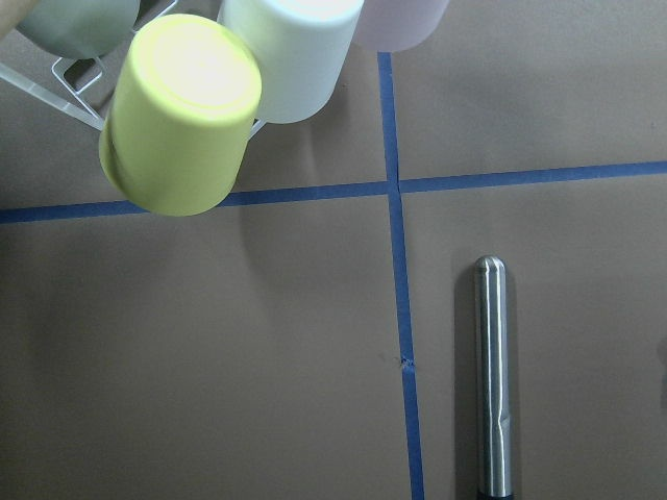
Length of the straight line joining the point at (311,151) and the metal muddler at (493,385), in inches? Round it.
That's roughly 9 inches.
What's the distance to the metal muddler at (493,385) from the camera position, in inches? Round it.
Its depth is about 14 inches.
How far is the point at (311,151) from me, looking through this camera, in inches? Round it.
Depth: 14 inches.
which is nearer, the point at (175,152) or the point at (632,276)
The point at (175,152) is nearer the lens.
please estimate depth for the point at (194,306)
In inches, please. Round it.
Maybe 14 inches.
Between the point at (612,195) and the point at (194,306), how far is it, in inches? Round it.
~13 inches
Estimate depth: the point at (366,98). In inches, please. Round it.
Maybe 14 inches.
